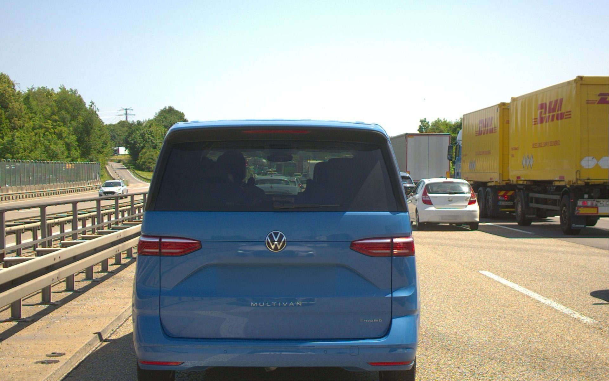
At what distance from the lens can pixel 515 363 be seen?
29.0 feet

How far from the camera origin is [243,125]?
23.9 ft

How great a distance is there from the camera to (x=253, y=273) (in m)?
6.73

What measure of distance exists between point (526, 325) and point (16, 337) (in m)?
5.03

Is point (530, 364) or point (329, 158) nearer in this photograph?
point (329, 158)

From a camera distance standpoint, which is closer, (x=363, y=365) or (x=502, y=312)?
(x=363, y=365)

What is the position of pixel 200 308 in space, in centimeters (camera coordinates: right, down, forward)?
(-63, 74, 669)

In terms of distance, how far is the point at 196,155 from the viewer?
690 centimetres

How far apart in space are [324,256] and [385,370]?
795mm

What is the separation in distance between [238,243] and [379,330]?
1.02 m

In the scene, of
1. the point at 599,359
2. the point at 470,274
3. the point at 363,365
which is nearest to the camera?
the point at 363,365

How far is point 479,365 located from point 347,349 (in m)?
2.50

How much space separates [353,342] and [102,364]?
9.24 feet

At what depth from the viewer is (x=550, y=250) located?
22112mm

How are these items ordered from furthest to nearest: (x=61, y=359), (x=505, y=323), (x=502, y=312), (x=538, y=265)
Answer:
(x=538, y=265), (x=502, y=312), (x=505, y=323), (x=61, y=359)

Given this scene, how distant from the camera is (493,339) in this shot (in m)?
10.2

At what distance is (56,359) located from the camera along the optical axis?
849 centimetres

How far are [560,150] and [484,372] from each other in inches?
871

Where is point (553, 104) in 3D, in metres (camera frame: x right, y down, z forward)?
(7.07, -2.30, 30.65)

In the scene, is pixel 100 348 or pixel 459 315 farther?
pixel 459 315

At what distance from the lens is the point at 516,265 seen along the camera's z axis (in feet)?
61.7

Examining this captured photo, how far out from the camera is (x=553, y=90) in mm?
30634

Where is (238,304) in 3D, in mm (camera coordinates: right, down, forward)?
(-393, 723, 6688)
